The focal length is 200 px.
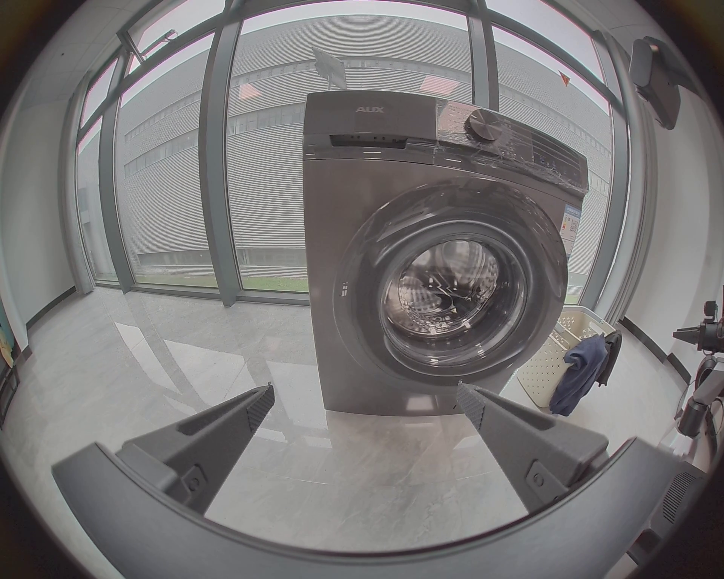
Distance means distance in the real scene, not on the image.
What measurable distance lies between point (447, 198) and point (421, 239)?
3.01 inches

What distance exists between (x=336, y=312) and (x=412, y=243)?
0.185 meters

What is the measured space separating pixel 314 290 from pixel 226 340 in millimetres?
815

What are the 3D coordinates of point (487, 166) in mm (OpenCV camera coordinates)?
(207, -202, 255)

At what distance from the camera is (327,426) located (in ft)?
1.817

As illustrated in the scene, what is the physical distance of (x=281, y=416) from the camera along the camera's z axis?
0.565 metres

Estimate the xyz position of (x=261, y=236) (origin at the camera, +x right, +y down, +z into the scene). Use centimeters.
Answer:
(-61.0, -32.4, 109.5)

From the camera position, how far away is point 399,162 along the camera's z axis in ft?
0.887

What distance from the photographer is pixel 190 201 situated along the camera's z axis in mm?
959

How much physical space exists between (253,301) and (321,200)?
3.738 ft

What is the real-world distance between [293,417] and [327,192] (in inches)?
26.36

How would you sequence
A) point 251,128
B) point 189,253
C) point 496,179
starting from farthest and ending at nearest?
point 189,253
point 251,128
point 496,179

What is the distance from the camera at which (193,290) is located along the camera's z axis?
121.0cm

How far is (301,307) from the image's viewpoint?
1.195 metres

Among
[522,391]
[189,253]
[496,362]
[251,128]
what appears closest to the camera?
[496,362]

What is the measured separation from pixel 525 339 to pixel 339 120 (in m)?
0.544

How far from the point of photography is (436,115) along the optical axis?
0.749 feet

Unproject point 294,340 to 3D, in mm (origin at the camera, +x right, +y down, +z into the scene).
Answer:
(-328, 252, 921)

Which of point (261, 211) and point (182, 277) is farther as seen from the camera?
point (182, 277)

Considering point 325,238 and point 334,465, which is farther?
point 334,465

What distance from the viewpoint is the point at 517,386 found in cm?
66.1

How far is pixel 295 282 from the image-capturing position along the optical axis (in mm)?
1226
